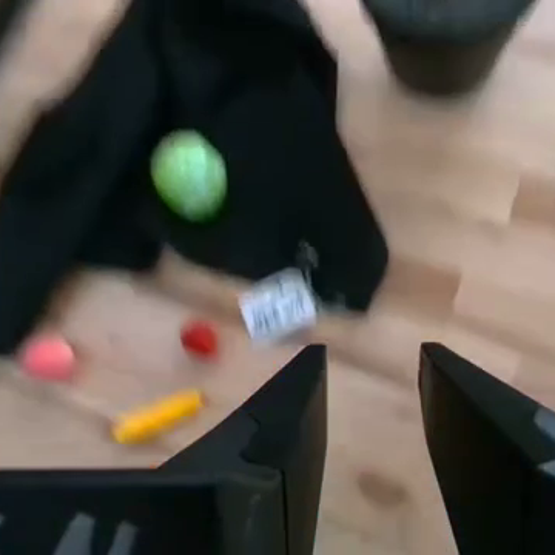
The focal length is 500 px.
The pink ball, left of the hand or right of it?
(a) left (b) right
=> a
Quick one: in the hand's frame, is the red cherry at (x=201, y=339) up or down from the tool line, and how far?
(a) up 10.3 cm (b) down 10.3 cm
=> b
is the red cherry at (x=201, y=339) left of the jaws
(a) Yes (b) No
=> a
